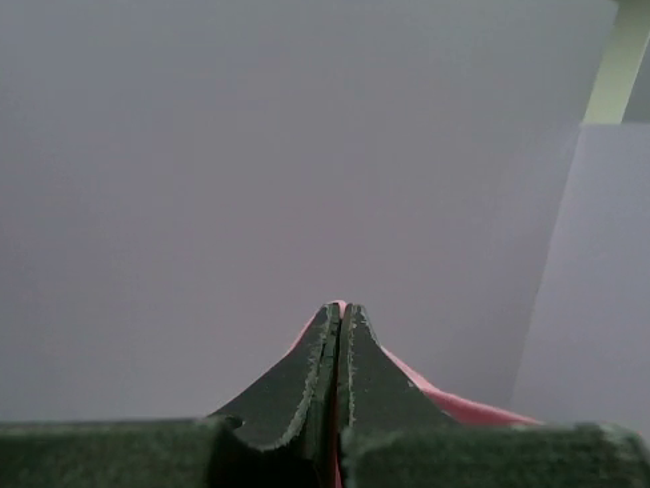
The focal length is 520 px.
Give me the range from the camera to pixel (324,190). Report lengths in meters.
Approximately 0.913 m.
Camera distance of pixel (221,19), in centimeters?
Approximately 78.5 cm.
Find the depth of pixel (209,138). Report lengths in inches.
Approximately 32.4 in.
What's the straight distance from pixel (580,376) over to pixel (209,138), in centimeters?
Approximately 86.4 cm.
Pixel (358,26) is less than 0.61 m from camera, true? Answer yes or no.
No.
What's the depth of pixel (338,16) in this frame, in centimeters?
Approximately 84.5 cm.
